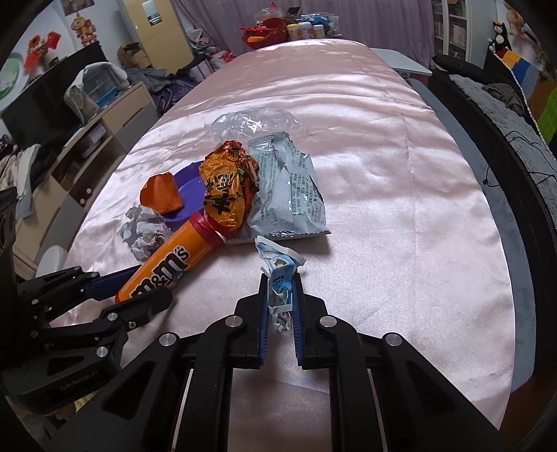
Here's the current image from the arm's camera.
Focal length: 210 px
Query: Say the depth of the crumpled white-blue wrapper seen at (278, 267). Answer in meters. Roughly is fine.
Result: about 0.11 m
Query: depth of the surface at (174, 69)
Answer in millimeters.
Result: about 1431 mm
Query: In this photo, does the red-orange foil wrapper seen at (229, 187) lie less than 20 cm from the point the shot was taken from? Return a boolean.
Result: true
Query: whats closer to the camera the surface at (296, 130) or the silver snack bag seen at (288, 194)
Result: the silver snack bag seen at (288, 194)
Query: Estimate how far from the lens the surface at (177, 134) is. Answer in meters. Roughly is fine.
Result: about 0.30 m
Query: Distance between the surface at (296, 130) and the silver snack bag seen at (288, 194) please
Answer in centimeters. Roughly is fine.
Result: about 12 cm
